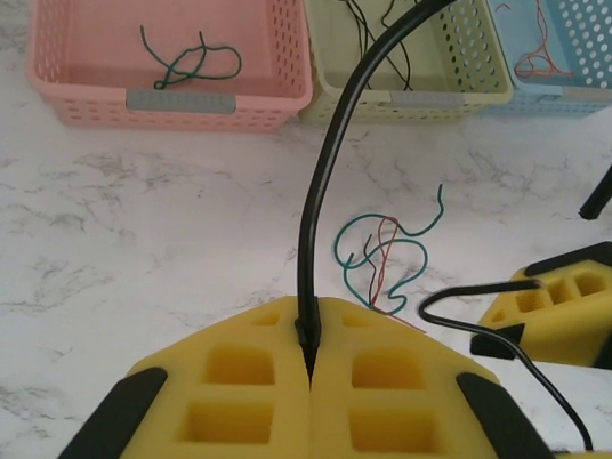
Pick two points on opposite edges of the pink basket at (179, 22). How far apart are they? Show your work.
Real span ≈ 21.0 cm
Edge pixels: (32, 22), (305, 22)
Span in pixels = 305 − 32 = 273 px
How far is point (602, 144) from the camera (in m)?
0.58
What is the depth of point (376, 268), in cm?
42.9
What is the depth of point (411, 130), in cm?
49.3
